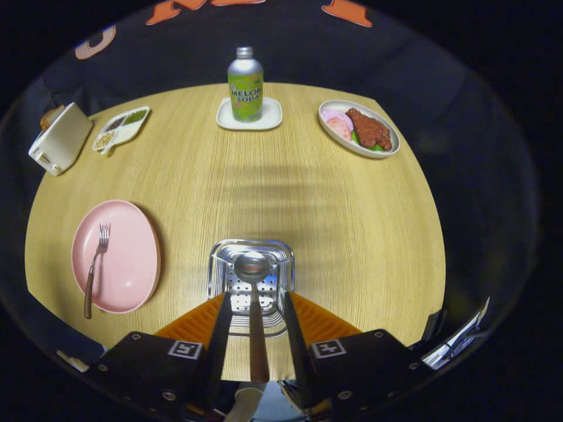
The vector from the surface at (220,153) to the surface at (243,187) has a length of 9.0 centimetres.
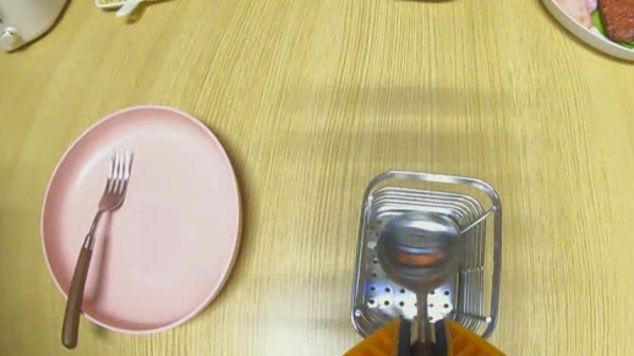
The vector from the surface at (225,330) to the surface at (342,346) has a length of 8.5 centimetres.
